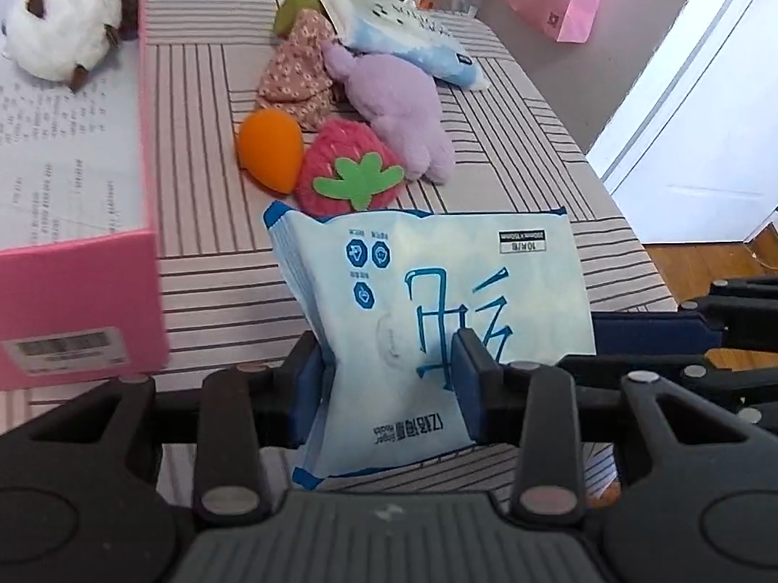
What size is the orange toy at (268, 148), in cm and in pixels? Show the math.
Real span ≈ 4.8 cm
Opposite edges: (261, 190), (276, 108)
Span in pixels = √((276 − 261)² + (190 − 108)²) = 83 px
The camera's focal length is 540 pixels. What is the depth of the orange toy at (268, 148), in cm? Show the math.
Depth = focal length × real span ÷ span in pixels = 540 × 4.8 ÷ 83 = 31.2 cm
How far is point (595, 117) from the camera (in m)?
0.99
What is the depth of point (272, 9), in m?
0.44
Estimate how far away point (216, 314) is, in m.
0.26
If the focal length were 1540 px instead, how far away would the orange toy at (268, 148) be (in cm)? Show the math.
Depth = focal length × real span ÷ span in pixels = 1540 × 4.8 ÷ 83 = 89.1 cm
